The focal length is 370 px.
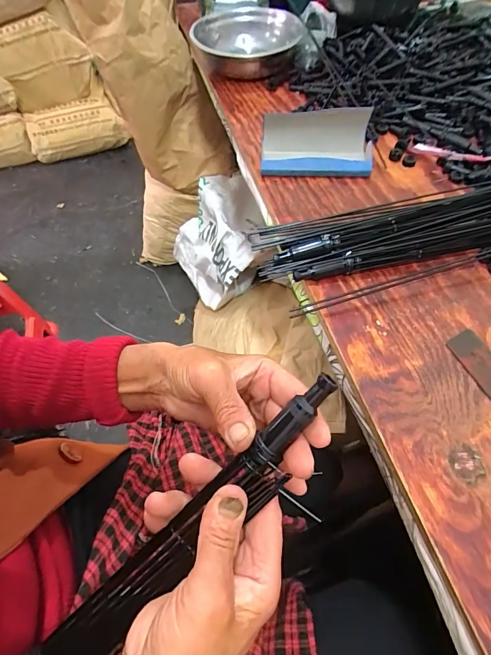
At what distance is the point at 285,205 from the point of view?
51.6cm

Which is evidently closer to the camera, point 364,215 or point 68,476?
point 68,476

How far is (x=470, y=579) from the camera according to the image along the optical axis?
0.265m

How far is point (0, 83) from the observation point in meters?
1.974

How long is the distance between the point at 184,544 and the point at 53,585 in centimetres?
17.1

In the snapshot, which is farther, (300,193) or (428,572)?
(300,193)

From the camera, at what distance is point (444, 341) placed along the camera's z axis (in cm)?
38.0

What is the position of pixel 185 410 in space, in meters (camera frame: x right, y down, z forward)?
(-0.048, 0.066, 0.296)

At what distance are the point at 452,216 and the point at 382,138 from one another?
0.768 ft

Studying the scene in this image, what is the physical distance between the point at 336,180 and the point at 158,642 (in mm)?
554

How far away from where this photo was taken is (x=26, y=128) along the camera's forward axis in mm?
2132

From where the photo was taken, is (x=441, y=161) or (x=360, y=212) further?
(x=441, y=161)

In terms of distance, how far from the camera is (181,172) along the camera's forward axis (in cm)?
113.6

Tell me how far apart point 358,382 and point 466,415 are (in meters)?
0.096

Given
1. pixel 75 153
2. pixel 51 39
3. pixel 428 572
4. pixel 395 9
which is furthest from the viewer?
pixel 75 153

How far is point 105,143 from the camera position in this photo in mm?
2209

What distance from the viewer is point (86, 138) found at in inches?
86.52

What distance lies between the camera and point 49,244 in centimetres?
172.8

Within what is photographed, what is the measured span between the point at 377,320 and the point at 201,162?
2.938 ft

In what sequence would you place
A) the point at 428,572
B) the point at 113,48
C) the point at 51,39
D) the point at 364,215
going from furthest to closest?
the point at 51,39 → the point at 113,48 → the point at 364,215 → the point at 428,572

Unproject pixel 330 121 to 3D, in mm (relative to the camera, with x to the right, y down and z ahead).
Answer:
(125, -303, 551)

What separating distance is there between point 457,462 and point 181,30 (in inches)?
51.29

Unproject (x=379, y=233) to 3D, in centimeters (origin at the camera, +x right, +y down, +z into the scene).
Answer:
(15.5, -10.9, 43.3)
